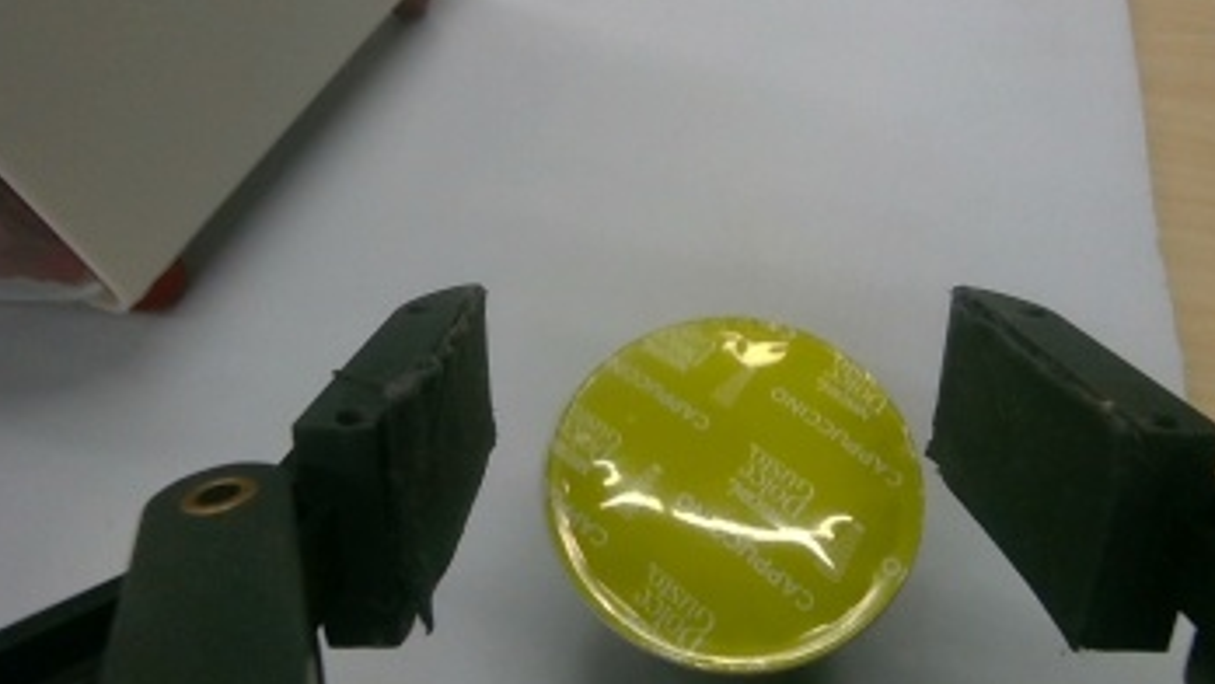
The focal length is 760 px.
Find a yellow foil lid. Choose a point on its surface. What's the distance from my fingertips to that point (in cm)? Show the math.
Where the fingertips would meet: pixel (704, 326), depth ≈ 11.2 cm
Yellow foil lid: pixel (738, 493), depth ≈ 10.4 cm
Forward = object depth − fingertip depth = 10.4 − 11.2 = -0.8 cm
Right of the fingertips ≈ 0.4 cm
Down from the fingertips ≈ 2.2 cm
Total distance = √(forward² + right² + down²) = √((-0.8)² + 0.4² + 2.2²) = 2.4 cm
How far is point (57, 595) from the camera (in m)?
0.138
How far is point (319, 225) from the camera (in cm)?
19.2
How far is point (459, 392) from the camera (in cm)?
8.6
